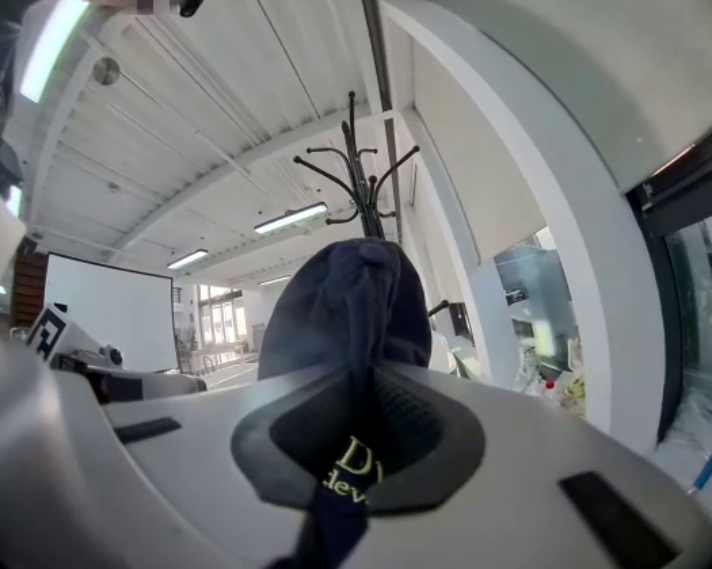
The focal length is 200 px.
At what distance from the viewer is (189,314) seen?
13.622 feet

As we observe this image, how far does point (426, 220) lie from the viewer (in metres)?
2.554

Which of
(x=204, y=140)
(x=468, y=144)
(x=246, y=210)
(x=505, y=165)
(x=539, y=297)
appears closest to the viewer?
(x=505, y=165)

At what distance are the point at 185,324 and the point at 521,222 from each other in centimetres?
594.1

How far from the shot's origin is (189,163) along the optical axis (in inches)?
66.30

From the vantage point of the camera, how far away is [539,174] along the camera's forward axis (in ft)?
1.099

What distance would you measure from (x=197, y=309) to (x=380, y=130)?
524.8cm

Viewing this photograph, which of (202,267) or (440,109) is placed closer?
(440,109)

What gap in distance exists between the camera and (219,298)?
439.6 centimetres

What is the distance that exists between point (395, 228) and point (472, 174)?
363.1cm

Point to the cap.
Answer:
(346, 304)

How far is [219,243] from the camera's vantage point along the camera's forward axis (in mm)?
3566

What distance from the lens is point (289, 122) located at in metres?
1.604

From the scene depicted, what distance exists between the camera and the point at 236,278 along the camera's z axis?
4591 millimetres

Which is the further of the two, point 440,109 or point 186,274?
point 186,274

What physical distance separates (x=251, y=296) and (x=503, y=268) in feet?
15.296

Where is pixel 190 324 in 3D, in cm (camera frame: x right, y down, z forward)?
(-391.4, 103.6, 413.0)

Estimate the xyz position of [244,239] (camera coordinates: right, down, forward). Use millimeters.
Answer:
(-2195, -856, 3681)
